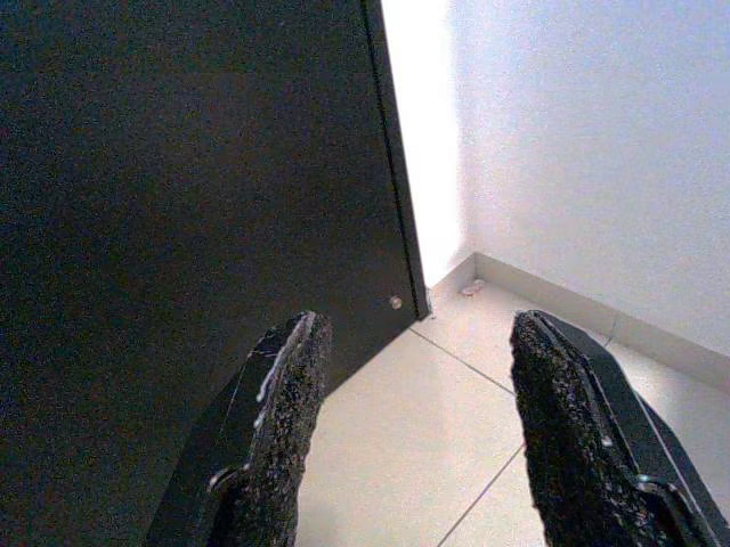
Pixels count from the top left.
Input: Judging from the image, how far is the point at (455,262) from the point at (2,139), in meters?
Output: 0.954 meters
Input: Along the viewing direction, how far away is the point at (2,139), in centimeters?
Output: 52.2 centimeters
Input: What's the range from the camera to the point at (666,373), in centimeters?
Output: 96.1 centimeters
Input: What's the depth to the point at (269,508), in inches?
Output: 2.8 inches
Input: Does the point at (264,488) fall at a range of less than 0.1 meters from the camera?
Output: Yes
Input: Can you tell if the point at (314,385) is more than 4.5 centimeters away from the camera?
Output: Yes
